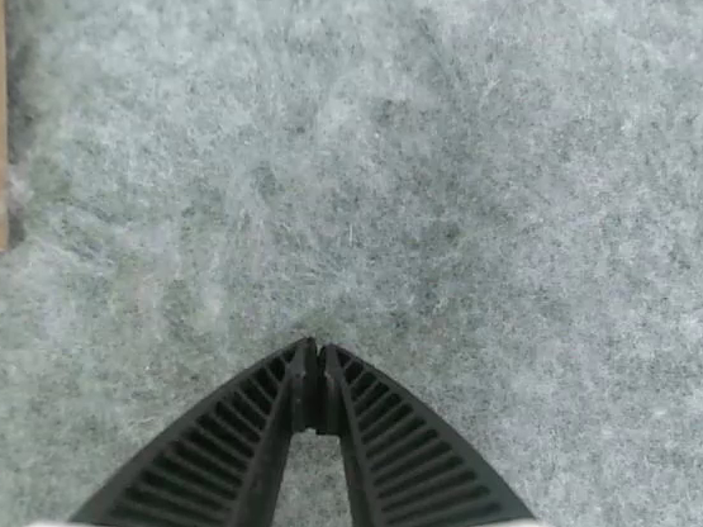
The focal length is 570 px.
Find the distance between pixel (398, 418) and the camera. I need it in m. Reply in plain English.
From the viewpoint of this photo, pixel (398, 418) is 0.107 m away.
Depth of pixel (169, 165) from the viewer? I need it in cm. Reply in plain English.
Along the camera's viewing axis, pixel (169, 165) is 14.6 cm out.
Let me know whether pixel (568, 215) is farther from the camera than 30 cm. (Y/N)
N
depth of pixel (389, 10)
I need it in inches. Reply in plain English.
Relative to the camera, pixel (389, 10) sits at a depth of 6.6 in.
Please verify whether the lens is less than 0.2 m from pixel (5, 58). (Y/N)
Y
